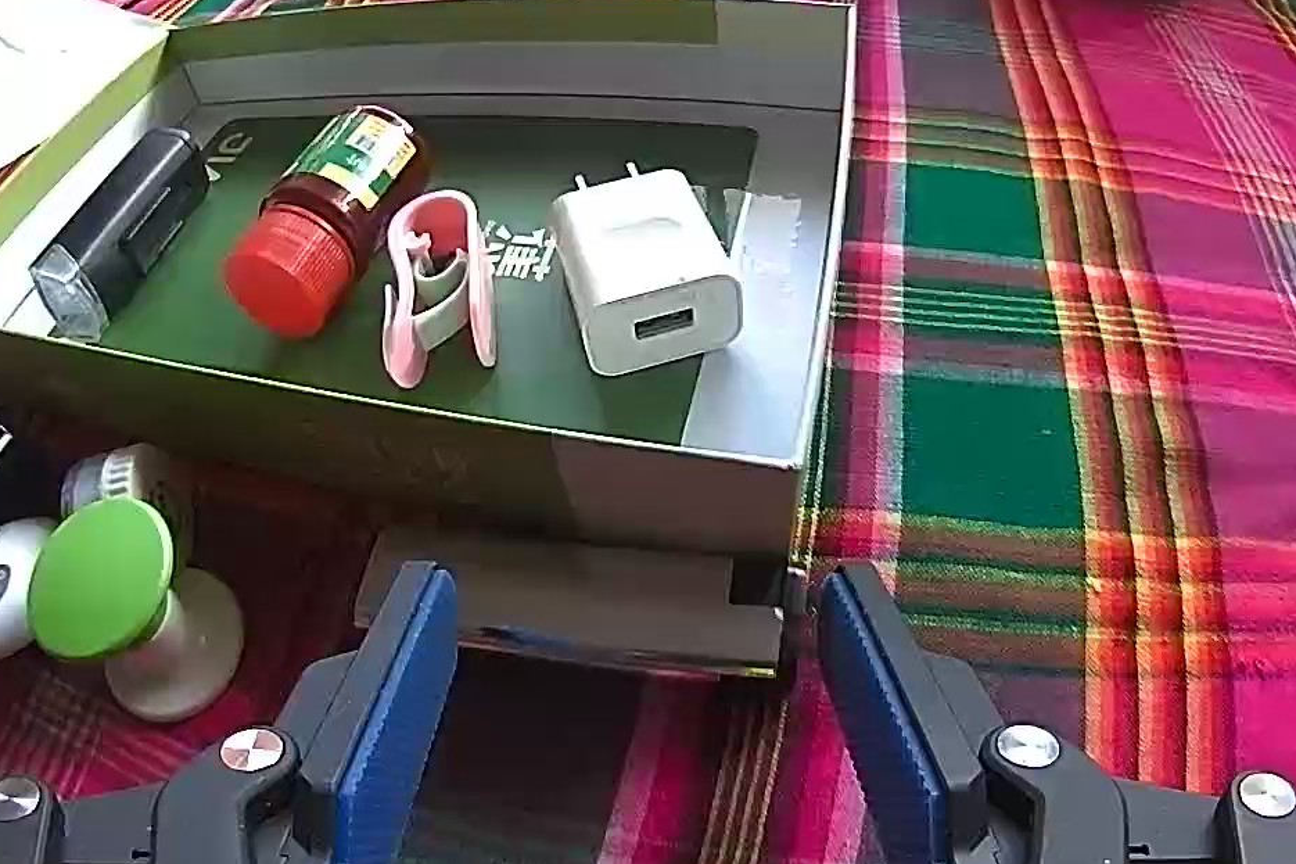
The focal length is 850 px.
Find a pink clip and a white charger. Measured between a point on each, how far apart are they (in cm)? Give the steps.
Pink clip: pixel (435, 286), depth ≈ 18.9 cm
White charger: pixel (650, 272), depth ≈ 16.9 cm
Offset across the image ≈ 4.8 cm
Depth offset = 18.9 - 16.9 = 2.0 cm
Total distance = sqrt(offset across the image^2 + depth offset^2) = sqrt(4.8^2 + 2.0^2) = 5.2 cm
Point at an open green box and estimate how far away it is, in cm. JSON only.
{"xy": [775, 217], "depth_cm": 20.8}
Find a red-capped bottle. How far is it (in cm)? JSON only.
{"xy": [325, 237], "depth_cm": 18.6}
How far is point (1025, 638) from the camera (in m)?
0.13
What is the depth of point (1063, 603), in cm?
13.6
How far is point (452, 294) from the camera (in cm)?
18.4
